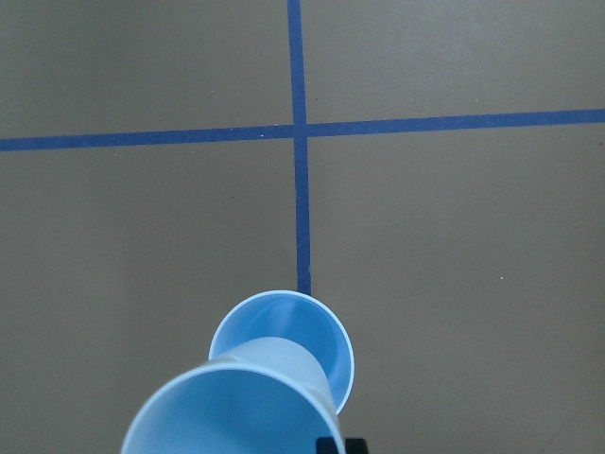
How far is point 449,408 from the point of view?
0.305 metres

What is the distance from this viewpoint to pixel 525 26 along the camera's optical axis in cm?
32.4

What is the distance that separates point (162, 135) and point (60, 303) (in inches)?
5.81

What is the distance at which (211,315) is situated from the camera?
320mm

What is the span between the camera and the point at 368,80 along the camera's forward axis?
0.328 meters

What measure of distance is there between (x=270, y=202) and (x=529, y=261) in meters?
0.191

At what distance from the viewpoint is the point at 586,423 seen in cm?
29.9

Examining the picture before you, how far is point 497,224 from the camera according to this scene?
314mm

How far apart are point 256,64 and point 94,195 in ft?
0.522

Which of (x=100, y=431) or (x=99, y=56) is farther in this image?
(x=99, y=56)

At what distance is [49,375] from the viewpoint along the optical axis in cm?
32.3

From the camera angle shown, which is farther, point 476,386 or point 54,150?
point 54,150

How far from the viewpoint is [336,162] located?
32.4cm

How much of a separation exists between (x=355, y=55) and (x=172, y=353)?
0.855 feet

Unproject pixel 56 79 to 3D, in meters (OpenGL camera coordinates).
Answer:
(-0.194, 0.114, -0.342)

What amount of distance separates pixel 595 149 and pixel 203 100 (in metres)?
0.290

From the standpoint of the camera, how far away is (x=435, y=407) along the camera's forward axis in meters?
0.306

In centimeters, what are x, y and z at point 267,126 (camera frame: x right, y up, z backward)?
(-2.7, 7.5, -32.9)

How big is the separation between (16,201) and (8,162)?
3.3cm

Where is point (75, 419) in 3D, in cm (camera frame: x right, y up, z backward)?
(-16.7, -14.2, -31.9)
